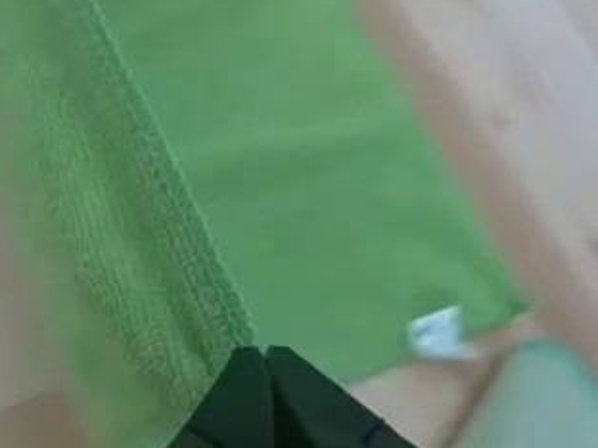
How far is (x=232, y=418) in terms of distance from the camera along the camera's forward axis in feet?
0.243

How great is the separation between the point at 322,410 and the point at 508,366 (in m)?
0.204

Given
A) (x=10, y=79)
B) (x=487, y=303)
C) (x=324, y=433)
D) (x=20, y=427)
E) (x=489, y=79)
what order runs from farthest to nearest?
(x=489, y=79) → (x=487, y=303) → (x=10, y=79) → (x=20, y=427) → (x=324, y=433)

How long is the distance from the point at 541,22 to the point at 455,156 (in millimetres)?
110

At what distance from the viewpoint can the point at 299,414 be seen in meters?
0.077

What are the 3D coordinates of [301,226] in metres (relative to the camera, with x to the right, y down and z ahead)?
(0.000, 0.001, 0.260)

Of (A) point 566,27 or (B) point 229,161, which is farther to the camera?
(A) point 566,27

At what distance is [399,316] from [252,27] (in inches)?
5.82

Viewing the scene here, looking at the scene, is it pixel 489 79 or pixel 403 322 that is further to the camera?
pixel 489 79

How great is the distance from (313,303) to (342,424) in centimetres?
17.2

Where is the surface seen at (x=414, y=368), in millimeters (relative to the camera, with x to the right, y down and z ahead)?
(44, 57, 251)

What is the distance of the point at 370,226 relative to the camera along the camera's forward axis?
271mm

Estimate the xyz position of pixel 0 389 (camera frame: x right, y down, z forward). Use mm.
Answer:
(-101, 56, 196)

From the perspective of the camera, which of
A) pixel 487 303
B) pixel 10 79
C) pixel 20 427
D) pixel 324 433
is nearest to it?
pixel 324 433

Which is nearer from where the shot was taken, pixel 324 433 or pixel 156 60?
pixel 324 433

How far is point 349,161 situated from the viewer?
0.923ft

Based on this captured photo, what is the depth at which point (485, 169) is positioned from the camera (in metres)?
0.304

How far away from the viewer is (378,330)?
9.93 inches

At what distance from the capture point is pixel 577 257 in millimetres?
300

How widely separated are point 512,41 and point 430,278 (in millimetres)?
149

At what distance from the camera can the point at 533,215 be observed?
30.2cm

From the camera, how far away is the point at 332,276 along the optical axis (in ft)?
0.837

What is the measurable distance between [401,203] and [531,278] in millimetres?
65
